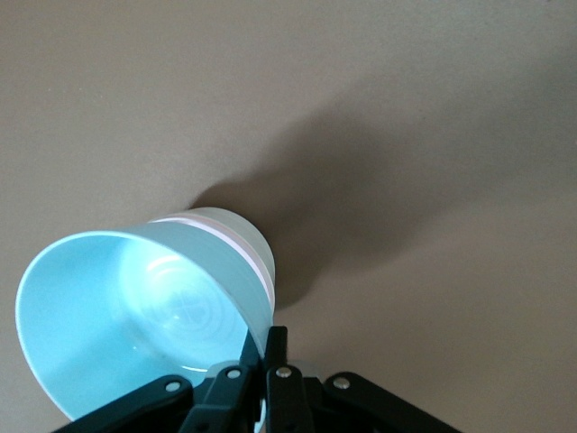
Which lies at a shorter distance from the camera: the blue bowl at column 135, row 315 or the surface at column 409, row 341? The blue bowl at column 135, row 315.
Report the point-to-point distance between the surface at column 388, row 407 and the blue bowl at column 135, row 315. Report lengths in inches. 6.2 inches.
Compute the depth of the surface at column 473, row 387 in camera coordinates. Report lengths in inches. 11.2 inches.
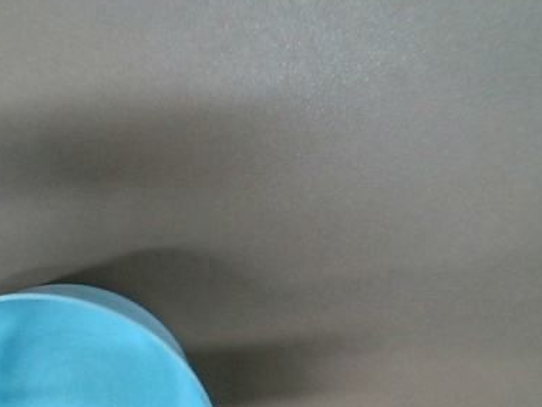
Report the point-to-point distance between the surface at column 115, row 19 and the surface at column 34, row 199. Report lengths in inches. 2.8 inches.
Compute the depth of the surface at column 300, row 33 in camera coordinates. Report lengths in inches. 7.9 inches.
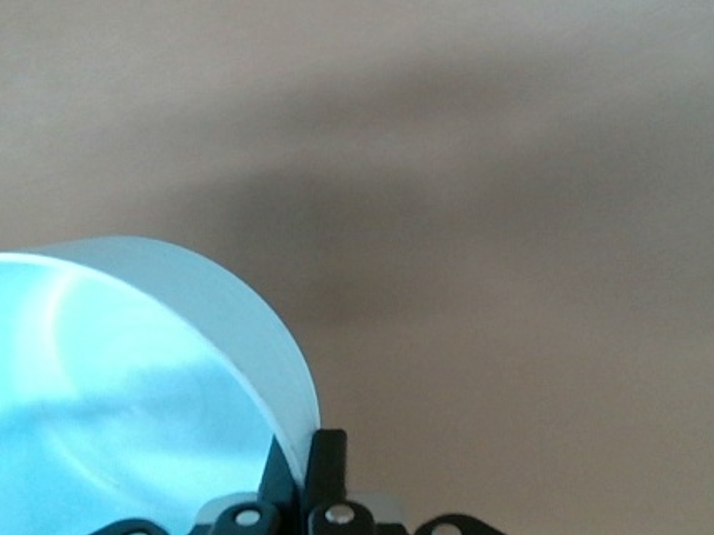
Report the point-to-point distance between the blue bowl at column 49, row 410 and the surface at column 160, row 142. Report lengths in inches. 8.1 inches.
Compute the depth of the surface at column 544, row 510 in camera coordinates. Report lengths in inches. 15.2 inches.
